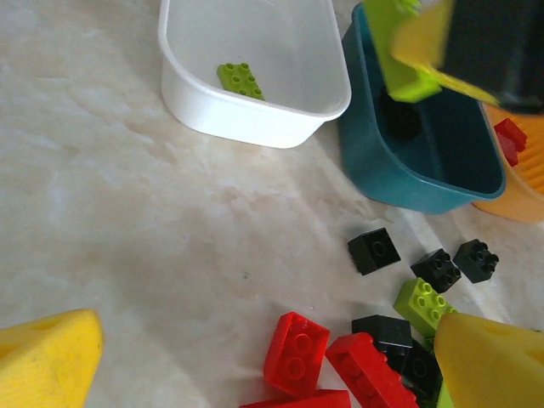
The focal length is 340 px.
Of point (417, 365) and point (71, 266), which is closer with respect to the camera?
point (71, 266)

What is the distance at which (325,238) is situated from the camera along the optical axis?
0.966 ft

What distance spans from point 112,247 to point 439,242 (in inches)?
12.27

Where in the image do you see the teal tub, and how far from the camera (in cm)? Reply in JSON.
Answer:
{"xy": [382, 170], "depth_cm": 29.0}

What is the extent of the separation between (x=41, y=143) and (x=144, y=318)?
0.472ft

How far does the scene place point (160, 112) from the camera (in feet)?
0.933

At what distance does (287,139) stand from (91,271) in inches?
7.28

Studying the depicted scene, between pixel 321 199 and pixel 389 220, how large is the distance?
79mm

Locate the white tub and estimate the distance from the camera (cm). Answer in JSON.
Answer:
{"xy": [238, 123], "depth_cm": 26.8}

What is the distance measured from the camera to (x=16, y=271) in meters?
0.196

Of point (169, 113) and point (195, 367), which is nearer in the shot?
point (195, 367)

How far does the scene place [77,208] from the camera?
0.738 ft

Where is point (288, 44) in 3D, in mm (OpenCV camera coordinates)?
(26, -189, 387)

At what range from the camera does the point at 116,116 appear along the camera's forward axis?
26.7 centimetres

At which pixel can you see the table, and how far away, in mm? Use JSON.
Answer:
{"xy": [127, 238], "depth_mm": 230}

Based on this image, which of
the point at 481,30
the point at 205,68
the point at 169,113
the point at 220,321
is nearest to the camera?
the point at 481,30

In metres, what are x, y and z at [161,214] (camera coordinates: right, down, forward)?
(-0.077, 0.006, 0.246)

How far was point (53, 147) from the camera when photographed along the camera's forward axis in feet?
0.774

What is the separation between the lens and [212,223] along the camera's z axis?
0.849 ft

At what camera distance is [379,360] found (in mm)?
228
